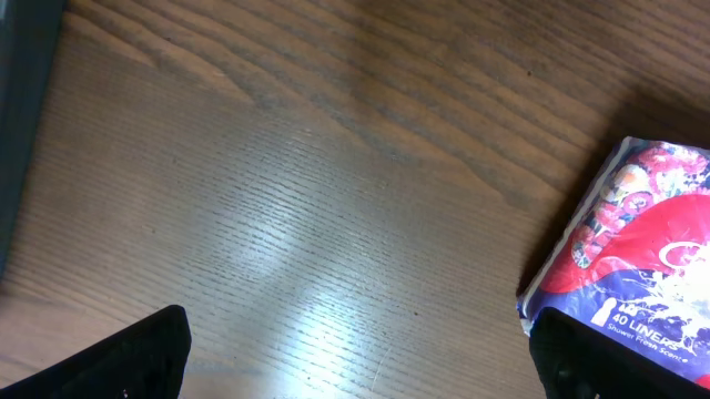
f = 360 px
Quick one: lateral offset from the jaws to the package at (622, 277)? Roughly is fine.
right by 5 in

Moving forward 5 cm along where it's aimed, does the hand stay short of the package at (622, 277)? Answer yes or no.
yes

